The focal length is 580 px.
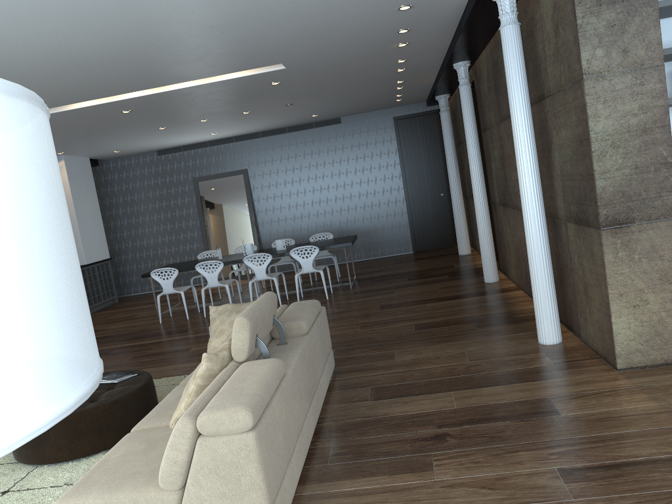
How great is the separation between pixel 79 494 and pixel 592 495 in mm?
2336

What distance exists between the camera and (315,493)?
3069mm

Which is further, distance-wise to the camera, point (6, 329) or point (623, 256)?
point (623, 256)

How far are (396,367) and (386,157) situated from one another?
7659mm

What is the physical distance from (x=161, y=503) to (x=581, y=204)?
338 cm

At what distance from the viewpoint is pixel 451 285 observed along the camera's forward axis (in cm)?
799

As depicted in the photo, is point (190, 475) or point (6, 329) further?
point (190, 475)

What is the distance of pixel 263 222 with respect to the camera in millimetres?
12372

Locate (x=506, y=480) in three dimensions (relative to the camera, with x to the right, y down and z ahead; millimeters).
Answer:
(844, 1133, 2883)

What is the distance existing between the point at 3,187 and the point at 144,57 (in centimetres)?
511

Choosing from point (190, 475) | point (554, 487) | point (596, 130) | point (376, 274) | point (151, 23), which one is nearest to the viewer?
point (190, 475)

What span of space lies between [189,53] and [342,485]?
13.2ft

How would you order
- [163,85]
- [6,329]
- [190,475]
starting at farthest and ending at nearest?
[163,85]
[190,475]
[6,329]

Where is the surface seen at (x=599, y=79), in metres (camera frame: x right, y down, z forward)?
(1.72, -1.12, 3.80)

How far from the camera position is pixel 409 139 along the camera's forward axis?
1195cm

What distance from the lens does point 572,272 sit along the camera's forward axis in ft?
15.6

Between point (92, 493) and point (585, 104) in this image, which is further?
point (585, 104)

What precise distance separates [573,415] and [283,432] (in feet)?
5.79

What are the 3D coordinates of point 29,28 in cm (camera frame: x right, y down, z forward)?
(-213, -155, 404)

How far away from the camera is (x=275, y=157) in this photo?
12.2 meters

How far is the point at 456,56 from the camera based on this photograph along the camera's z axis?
7.01m

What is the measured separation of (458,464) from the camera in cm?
312

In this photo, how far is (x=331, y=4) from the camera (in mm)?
4617
